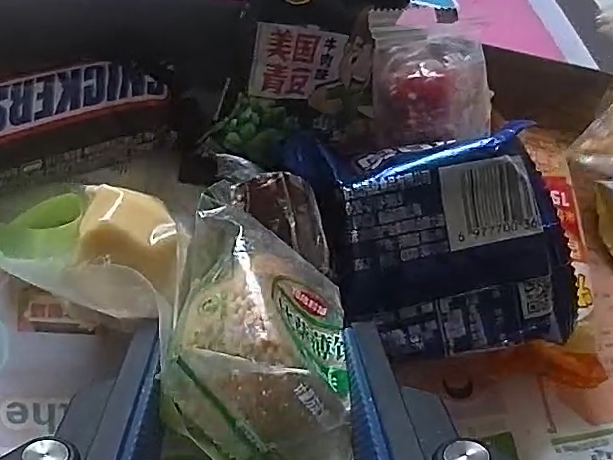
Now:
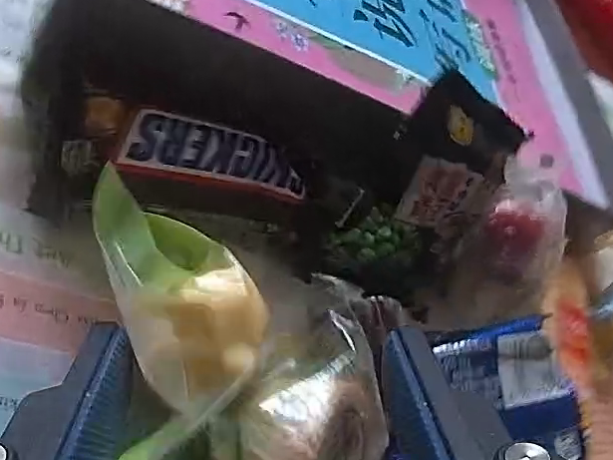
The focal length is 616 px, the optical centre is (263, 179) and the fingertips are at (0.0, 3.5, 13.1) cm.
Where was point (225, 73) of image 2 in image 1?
[65, 14]
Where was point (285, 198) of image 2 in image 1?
[145, 103]
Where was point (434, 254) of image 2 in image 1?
[321, 131]
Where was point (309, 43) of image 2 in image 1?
out of view
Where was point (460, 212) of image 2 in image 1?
[335, 80]
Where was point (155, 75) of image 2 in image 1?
[0, 39]
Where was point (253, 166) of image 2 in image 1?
[103, 89]
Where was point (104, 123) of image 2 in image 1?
out of view
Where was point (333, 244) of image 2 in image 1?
[203, 137]
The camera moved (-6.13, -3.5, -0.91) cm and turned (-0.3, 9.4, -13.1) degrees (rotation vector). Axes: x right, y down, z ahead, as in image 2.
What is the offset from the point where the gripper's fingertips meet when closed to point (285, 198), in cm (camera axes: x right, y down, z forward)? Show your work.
Match in image 1: (145, 103)
Lens distortion: small
Without the rotation = (145, 103) rotated by (0.3, -9.4, 13.1) degrees = (59, 59)
Disparity in x = 59 − 285 = -226 px
Pixels from centre = 59 − 263 = -204 px
Depth = (focal length × move right − pixels from centre × move ahead) / disparity = (616 × (-6.13) − (-204) × (-0.91)) / (-226) = (-3776.08 − 185.64) / (-226) = -3961.72 / (-226) = 17.5 cm
Right of the camera = (x − centre x) × depth / focal length = (285 − 263) × 17.5 / 616 = 0.6 cm
Down from the camera = (y − centre y) × depth / focal length = (198 − 179) × 17.5 / 616 = 0.5 cm
From the fingertips = (right, down, depth) − fingertips = (0.6, 0.5, 17.5) − (0.0, 3.5, 13.1) = (0.6, -3.0, 4.4) cm
Between the fingers? no
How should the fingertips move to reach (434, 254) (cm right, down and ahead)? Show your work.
Match in image 1: (321, 131)
Lens distortion: small
Without the rotation = (321, 131) rotated by (0.3, -9.4, 13.1) degrees = (230, 131)
Disparity in x = 230 − 434 = -204 px
Pixels from centre = 230 − 263 = -33 px
Depth = (focal length × move right − pixels from centre × move ahead) / disparity = (616 × (-6.13) − (-33) × (-0.91)) / (-204) = (-3776.08 − 30.03) / (-204) = -3806.11 / (-204) = 18.7 cm
Right of the camera ≈ 5.4 cm
Down from the camera ≈ 2.4 cm
From the fingertips = (right, down, depth) − fingertips = (5.4, 2.4, 18.7) − (0.0, 3.5, 13.1) = (5.4, -1.1, 5.6) cm
Between the fingers? no
